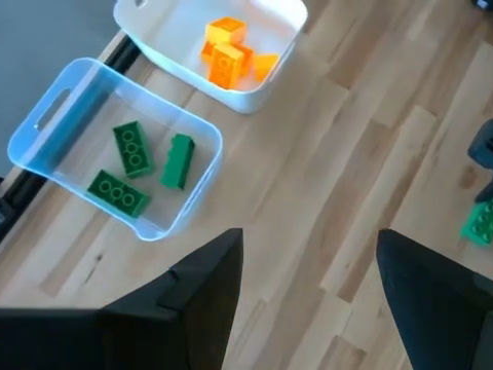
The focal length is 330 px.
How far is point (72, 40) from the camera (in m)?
1.34
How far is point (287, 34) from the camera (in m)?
0.45
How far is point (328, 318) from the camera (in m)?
0.41
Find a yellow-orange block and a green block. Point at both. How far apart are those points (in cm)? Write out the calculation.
Yellow-orange block: pixel (227, 61), depth ≈ 39.6 cm
Green block: pixel (109, 188), depth ≈ 39.4 cm
Offset across the image ≈ 20.7 cm
Depth offset = 39.6 − 39.4 = 0.2 cm
Straight-line distance = √(offset across the image² + depth offset²) = √(20.7² + 0.2²) = 20.7 cm
